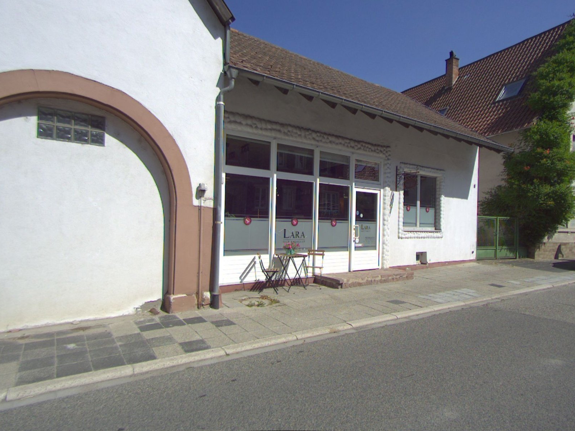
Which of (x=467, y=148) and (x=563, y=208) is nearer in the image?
(x=467, y=148)

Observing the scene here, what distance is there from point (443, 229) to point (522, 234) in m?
5.28

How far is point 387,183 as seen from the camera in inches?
397

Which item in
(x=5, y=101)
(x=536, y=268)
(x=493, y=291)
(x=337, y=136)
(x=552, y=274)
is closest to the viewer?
(x=5, y=101)

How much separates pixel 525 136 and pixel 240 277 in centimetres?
1404

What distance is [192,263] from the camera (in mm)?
5682

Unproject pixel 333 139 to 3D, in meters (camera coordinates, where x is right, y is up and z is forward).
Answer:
(1.14, 1.80, 8.77)

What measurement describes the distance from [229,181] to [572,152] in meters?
15.2

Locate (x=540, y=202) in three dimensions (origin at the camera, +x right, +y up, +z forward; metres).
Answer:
(9.72, 0.49, 13.62)

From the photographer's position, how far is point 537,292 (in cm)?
774

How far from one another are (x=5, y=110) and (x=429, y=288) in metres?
7.94

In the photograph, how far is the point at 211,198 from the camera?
5.88m

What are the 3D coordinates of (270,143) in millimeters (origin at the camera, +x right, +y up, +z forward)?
(-382, 1493, 7686)

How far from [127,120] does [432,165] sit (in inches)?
368

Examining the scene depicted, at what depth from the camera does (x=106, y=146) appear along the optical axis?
16.9ft

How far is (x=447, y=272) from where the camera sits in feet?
33.3

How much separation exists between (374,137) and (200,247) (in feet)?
20.0

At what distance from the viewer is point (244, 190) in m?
18.6

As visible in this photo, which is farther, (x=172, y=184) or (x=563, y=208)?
(x=563, y=208)

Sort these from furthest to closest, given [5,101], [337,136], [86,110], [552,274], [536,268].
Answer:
[536,268] > [552,274] > [337,136] > [86,110] > [5,101]

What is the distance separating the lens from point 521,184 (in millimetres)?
14338

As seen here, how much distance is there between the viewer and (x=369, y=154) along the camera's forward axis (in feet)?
31.6

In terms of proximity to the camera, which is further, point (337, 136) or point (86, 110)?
point (337, 136)
